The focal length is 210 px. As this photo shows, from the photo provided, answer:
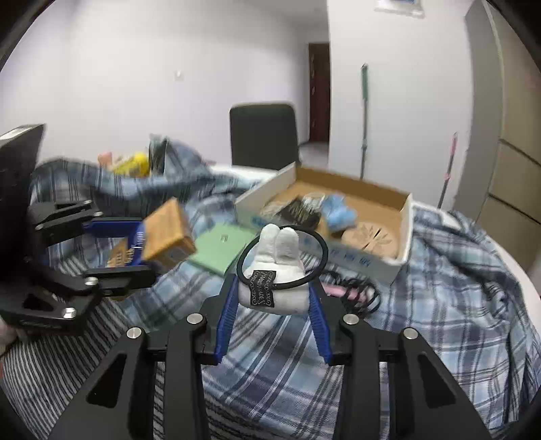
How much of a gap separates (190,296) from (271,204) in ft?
0.71

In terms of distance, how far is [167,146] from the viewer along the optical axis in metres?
0.34

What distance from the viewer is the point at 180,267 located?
0.800ft

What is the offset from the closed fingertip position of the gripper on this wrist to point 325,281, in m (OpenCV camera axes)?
(0.062, 0.026, 0.095)

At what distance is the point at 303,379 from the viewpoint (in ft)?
0.45

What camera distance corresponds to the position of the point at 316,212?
30.4cm

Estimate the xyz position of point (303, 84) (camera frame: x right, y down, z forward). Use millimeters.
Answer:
(644, -2659, 3223)

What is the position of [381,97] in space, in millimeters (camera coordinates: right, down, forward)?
(690, -787, 961)

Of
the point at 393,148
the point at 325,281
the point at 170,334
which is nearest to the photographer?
the point at 170,334

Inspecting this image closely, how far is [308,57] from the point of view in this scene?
118.63 inches

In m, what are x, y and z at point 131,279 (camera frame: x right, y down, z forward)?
(-0.093, 0.036, 0.114)

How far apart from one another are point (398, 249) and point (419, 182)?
1.21 metres

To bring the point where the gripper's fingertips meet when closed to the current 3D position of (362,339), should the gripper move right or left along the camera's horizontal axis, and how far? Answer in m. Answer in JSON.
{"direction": "right", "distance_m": 0.032}

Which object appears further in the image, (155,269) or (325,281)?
(325,281)

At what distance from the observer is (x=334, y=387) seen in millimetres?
126

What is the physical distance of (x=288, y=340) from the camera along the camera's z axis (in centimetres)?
16.9

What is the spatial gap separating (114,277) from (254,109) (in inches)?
41.06

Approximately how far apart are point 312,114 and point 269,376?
432.9 cm

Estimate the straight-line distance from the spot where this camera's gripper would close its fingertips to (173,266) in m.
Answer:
0.07

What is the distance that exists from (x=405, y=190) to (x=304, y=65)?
11.104ft

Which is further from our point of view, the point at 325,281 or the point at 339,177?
the point at 339,177

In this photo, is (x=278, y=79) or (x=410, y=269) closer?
(x=410, y=269)

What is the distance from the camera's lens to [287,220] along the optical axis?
0.28 metres

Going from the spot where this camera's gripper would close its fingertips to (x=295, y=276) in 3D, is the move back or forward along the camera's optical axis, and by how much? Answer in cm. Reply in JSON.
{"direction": "back", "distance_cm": 2.0}

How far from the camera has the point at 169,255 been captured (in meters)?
0.13

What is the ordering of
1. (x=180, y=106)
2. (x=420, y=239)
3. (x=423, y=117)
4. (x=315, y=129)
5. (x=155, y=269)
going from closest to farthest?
(x=155, y=269) < (x=420, y=239) < (x=423, y=117) < (x=180, y=106) < (x=315, y=129)

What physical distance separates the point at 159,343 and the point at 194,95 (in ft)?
6.98
